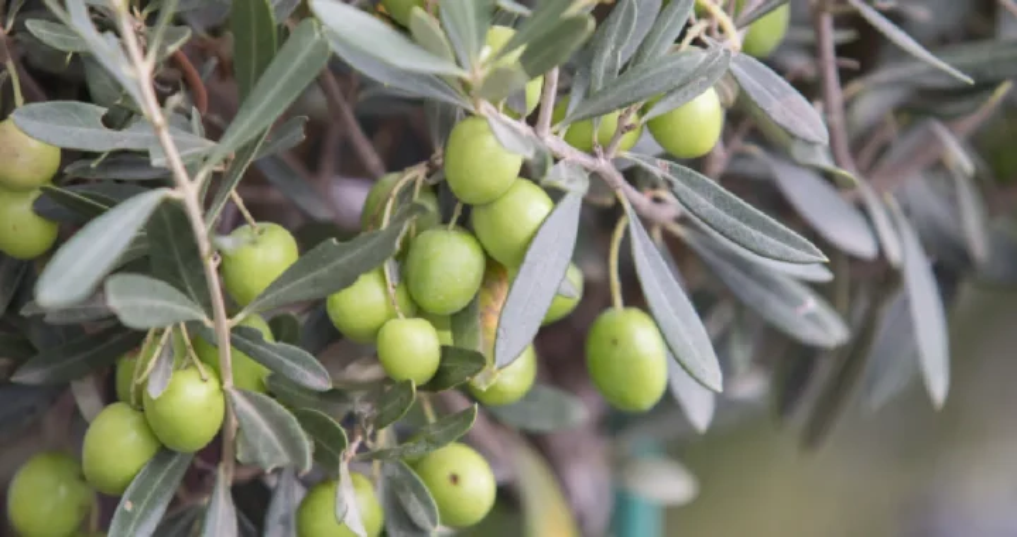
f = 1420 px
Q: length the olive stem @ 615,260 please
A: I'd put the olive stem @ 615,260 at 2.5 cm.
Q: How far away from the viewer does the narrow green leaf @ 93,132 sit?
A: 27.9 cm, roughly.
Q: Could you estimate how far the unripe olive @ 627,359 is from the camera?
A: Somewhere near 32.0 cm.
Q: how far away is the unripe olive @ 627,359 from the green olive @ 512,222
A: About 5.3 cm, straight-line.
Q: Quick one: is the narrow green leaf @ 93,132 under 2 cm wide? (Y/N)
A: Y
